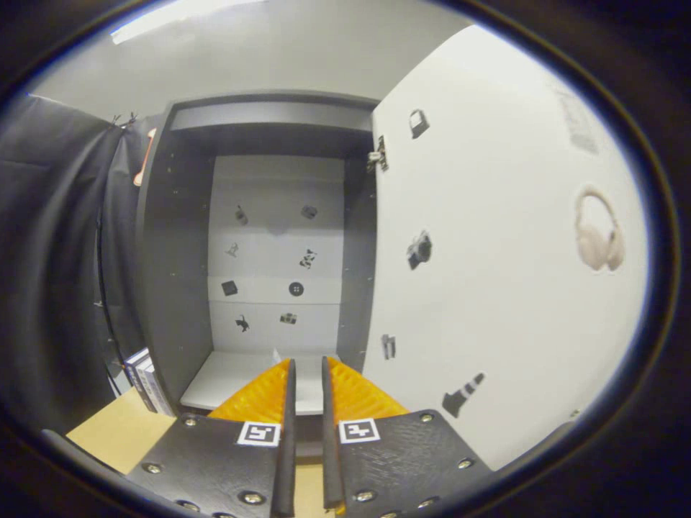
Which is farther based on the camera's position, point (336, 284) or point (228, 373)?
point (336, 284)

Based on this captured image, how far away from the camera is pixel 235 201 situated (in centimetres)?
57.2

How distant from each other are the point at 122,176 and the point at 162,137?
2.394 feet

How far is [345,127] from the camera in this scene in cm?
37.4

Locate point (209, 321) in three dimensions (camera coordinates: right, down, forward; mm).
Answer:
(-363, 196, 541)

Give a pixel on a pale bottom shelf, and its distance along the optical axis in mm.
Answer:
(224, 385), 391 mm

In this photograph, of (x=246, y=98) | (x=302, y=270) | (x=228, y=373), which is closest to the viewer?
(x=246, y=98)

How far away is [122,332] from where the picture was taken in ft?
1.942

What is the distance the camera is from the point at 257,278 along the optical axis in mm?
596

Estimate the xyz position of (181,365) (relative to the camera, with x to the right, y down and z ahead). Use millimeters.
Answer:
(-311, 239, 331)

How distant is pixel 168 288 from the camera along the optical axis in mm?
335

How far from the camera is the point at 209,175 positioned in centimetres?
51.4

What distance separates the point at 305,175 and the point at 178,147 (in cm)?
35.6

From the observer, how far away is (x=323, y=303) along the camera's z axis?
63.6 cm

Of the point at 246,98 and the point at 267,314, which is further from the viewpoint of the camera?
the point at 267,314

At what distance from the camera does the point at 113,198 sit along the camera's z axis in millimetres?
577

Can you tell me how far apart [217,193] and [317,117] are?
1.226 ft

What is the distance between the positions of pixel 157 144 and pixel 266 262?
1.416 ft
